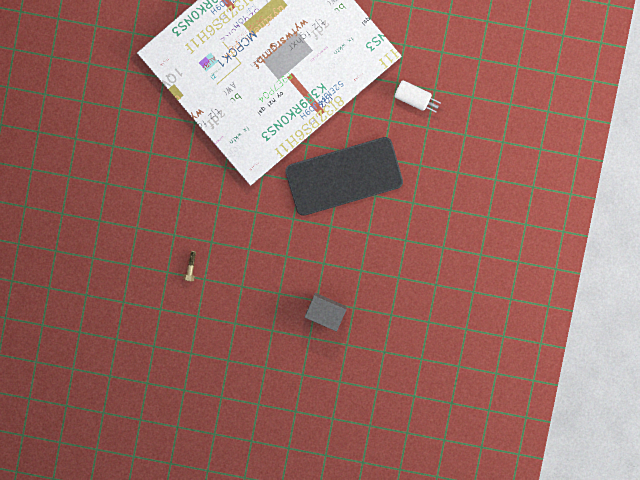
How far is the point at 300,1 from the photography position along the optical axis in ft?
7.75

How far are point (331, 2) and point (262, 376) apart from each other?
503mm

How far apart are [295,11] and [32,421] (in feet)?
2.13

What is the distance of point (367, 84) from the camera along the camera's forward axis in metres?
2.37

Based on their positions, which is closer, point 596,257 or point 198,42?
point 198,42

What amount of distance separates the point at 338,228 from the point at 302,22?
27.5 cm

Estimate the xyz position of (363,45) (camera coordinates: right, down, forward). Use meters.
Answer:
(0.057, -0.253, 2.364)

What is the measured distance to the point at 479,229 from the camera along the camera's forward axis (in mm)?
2399

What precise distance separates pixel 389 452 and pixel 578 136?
1.602ft

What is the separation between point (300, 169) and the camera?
239.0 centimetres

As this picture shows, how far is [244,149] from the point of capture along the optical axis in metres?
2.38

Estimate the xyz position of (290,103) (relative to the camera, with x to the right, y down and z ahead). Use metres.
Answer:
(-0.039, -0.178, 2.372)

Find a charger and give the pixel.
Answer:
[414, 96]

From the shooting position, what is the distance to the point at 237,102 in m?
2.37

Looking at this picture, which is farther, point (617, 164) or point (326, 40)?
point (617, 164)

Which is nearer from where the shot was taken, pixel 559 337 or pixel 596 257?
pixel 559 337

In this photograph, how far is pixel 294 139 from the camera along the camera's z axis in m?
2.38

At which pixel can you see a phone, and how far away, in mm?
[344, 176], 2390 mm

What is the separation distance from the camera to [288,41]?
2.37 m
